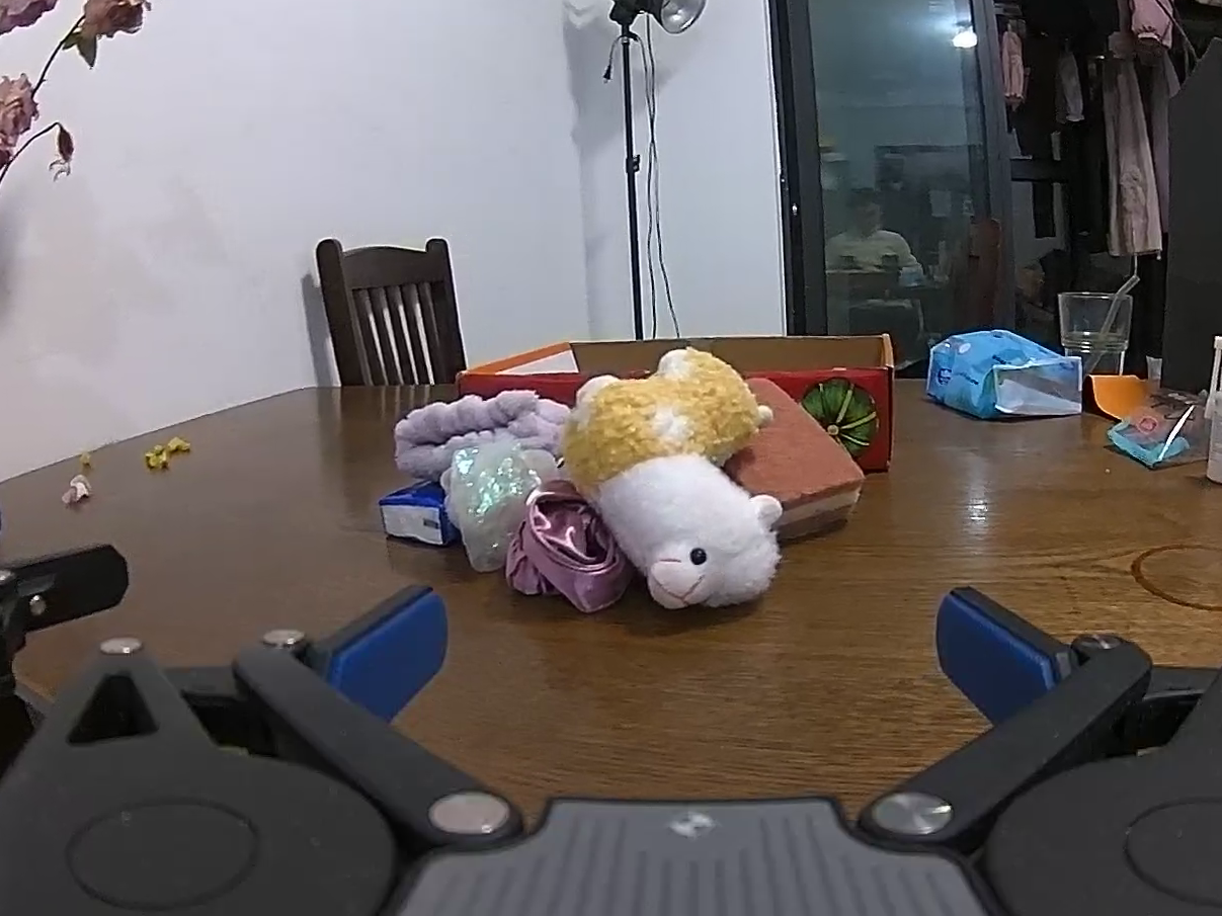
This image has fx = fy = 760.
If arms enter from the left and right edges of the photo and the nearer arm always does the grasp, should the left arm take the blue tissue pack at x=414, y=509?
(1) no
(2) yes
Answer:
2
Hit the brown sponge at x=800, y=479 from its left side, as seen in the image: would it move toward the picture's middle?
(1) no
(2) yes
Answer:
1
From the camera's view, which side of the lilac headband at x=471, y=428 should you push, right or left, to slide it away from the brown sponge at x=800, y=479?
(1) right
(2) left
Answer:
1
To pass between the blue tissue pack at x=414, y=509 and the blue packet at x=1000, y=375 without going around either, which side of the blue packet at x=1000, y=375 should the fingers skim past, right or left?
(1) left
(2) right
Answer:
1
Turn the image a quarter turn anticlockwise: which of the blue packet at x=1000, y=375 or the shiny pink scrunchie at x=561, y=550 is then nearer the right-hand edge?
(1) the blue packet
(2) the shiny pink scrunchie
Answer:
2
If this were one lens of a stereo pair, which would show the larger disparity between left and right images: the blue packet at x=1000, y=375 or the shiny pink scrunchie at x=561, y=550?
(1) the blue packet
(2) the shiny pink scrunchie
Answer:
2
